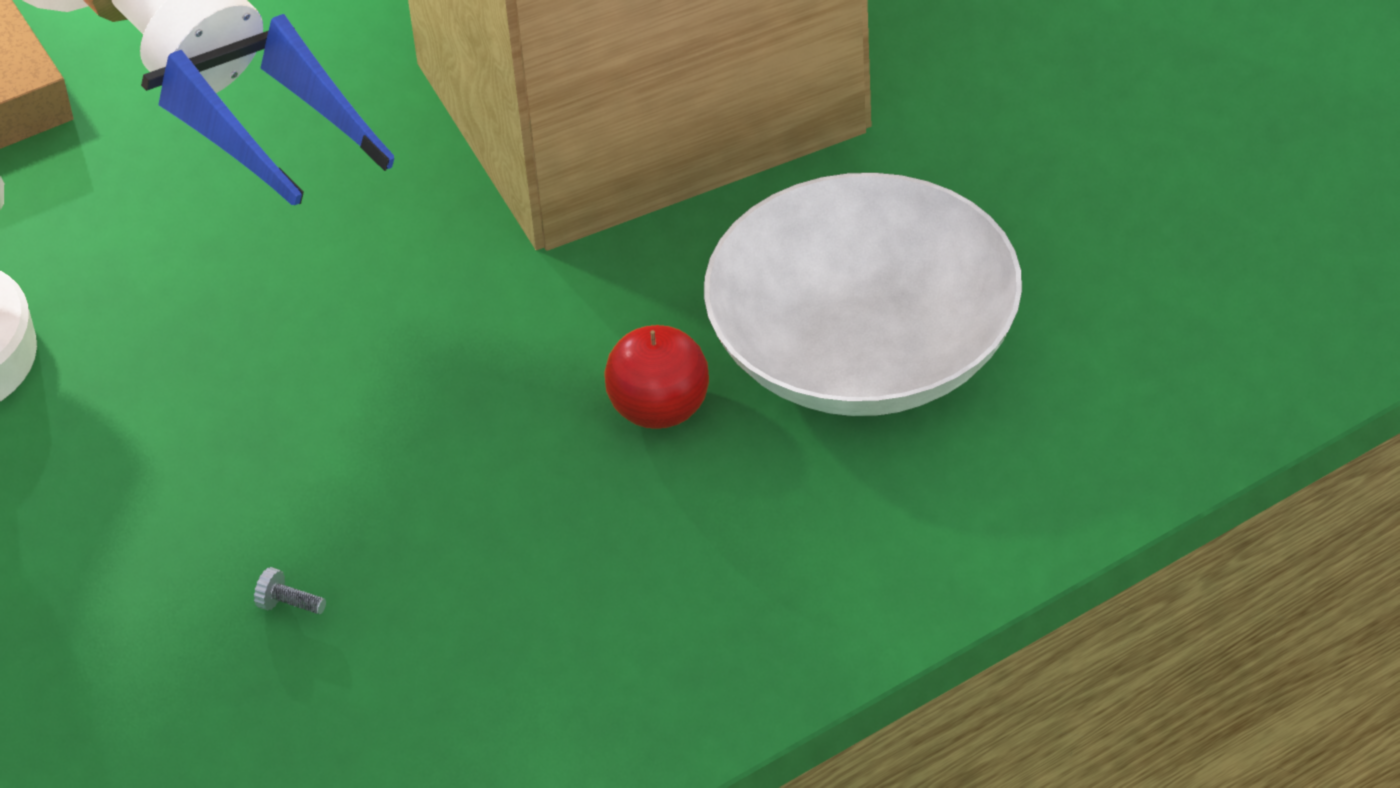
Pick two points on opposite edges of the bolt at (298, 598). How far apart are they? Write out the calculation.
Physical size ≈ 4.1 cm
Edge pixels: (257, 584), (324, 607)
Size in pixels = sqrt((324 - 257)^2 + (607 - 584)^2) = 71 px
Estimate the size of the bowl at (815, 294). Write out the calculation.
Physical size ≈ 18.7 cm
Edge pixels: (704, 294), (1020, 294)
Size in pixels = 1020 - 704 = 316 px
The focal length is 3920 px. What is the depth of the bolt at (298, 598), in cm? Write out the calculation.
Depth = focal length * physical size / size in pixels = 3920 * 4.1 / 71 = 226.4 cm
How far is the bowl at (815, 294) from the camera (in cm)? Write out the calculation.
Depth = focal length * physical size / size in pixels = 3920 * 18.7 / 316 = 232.0 cm
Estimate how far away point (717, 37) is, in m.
2.372
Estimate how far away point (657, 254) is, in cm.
242.5
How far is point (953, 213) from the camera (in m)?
2.372
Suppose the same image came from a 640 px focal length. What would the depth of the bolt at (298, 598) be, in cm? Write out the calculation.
Depth = focal length * physical size / size in pixels = 640 * 4.1 / 71 = 37.0 cm
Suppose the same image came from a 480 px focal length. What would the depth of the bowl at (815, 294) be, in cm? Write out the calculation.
Depth = focal length * physical size / size in pixels = 480 * 18.7 / 316 = 28.4 cm
